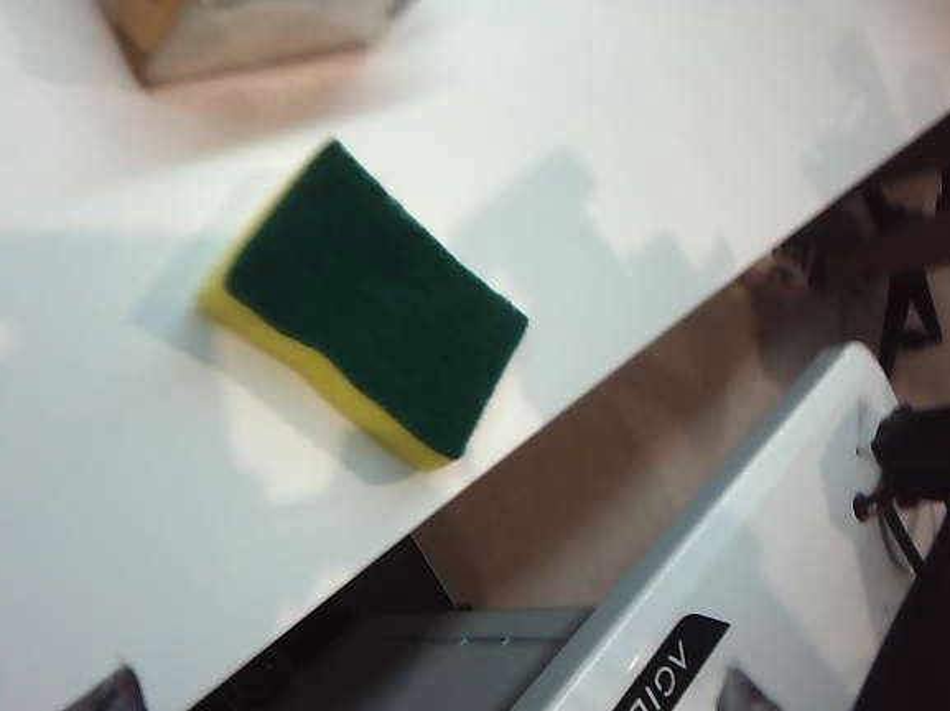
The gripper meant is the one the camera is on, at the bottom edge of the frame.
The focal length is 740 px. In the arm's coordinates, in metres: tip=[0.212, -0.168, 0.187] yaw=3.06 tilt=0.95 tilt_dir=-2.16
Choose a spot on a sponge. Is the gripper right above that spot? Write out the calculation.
Sponge: pixel (372, 297)
Where the gripper would land: (157, 643)
Offset right in the image ≈ 0.047 m
Offset up in the image ≈ 0.113 m
Image right, in the arm's axes = (cos(yaw), sin(yaw)) = (cos(3.06), sin(3.06)) = (-0.997, 0.082)
Image up, in the arm's axes = (-sin(yaw), cos(yaw)) = (-0.082, -0.997)
Move = offset right * image right + offset up * image up = 0.047 * (-0.997, 0.082) + 0.113 * (-0.082, -0.997) = (-0.056, -0.109) m
New position = tip + move = (0.212, -0.168) + (-0.056, -0.109) = (0.156, -0.277) m
Distance to move = sqrt((-0.056)^2 + (-0.109)^2) = 0.123 m
Lined up (within 0.02 m)? 0.123 >= 0.02, so no
